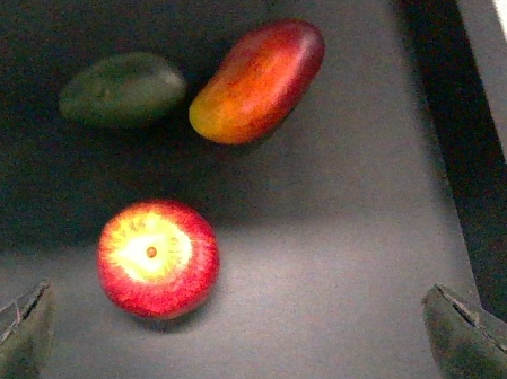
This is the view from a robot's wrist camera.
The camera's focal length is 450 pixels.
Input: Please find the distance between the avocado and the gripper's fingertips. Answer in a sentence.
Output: The gap from the gripper tips to the avocado is around 26.0 cm.
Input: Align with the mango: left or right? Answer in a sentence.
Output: The mango lies to the gripper's right.
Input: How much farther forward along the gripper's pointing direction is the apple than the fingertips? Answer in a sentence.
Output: Projected onto the approach axis, the distance from the fingertips to the apple comes to 14.1 cm.
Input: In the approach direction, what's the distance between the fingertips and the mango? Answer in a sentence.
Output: Along the gripper's pointing direction, the mango lies ahead of the fingertips by 25.1 cm.
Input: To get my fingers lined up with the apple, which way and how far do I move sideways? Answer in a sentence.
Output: I need to move sideways to line up with the apple, and the move is 3.5 cm left.
